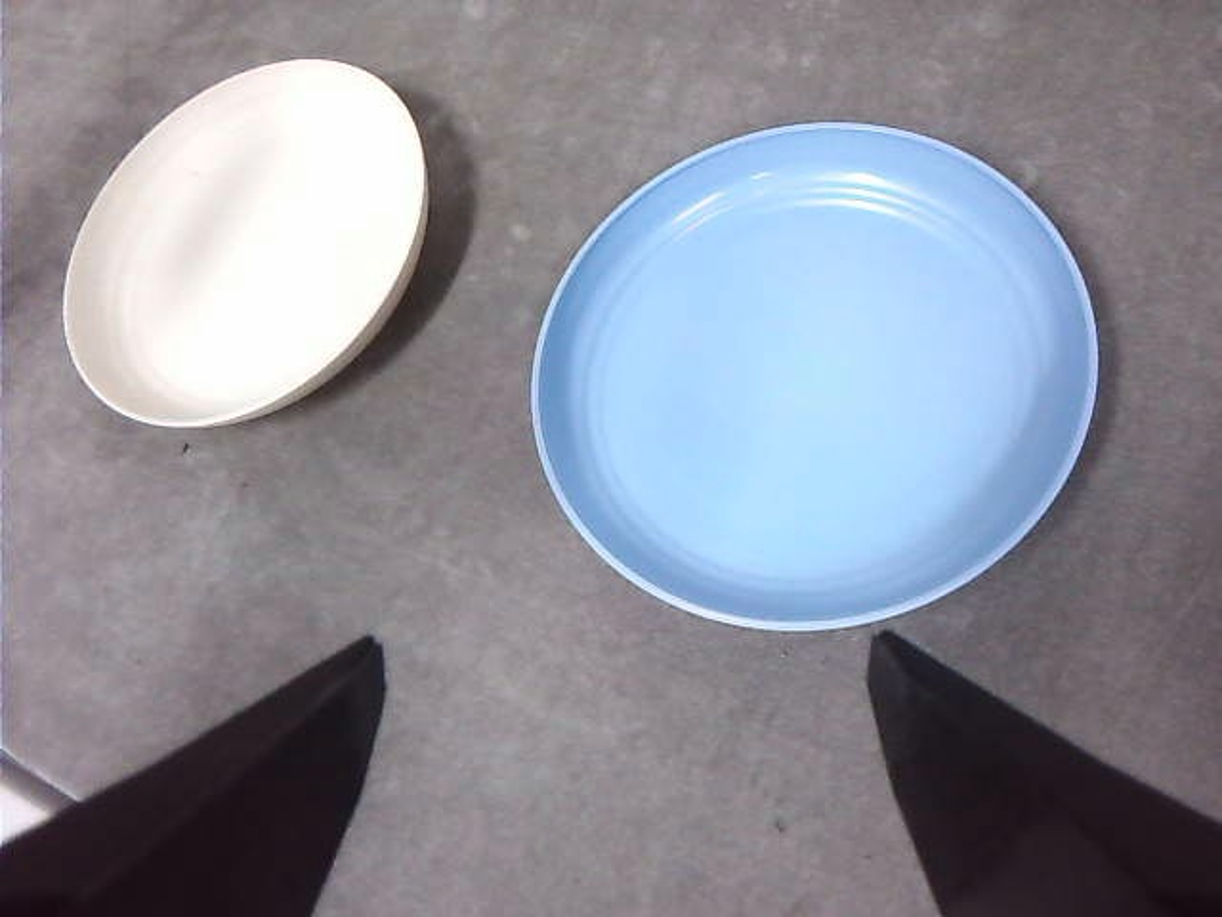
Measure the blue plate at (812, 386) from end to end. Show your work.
Real size ≈ 19.6 cm
Edge pixels: (533, 377), (1095, 377)
Size in the image = 1095 − 533 = 562 px
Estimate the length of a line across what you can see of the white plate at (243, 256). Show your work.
Real size ≈ 19.7 cm
Edge pixels: (99, 397), (399, 97)
Size in the image = √((399 − 99)² + (397 − 97)²) = 424 px
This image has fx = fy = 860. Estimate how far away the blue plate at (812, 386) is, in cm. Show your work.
Distance = focal length × real size ÷ size in the image = 860 × 19.6 ÷ 562 = 30.0 cm
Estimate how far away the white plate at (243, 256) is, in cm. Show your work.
Distance = focal length × real size ÷ size in the image = 860 × 19.7 ÷ 424 = 40.0 cm
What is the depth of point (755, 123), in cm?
38.5
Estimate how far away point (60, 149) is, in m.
0.518
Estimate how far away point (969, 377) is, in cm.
30.9
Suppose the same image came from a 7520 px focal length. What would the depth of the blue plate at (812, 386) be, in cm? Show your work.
Distance = focal length × real size ÷ size in the image = 7520 × 19.6 ÷ 562 = 262.3 cm
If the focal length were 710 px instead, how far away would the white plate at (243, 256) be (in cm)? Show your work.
Distance = focal length × real size ÷ size in the image = 710 × 19.7 ÷ 424 = 33.0 cm
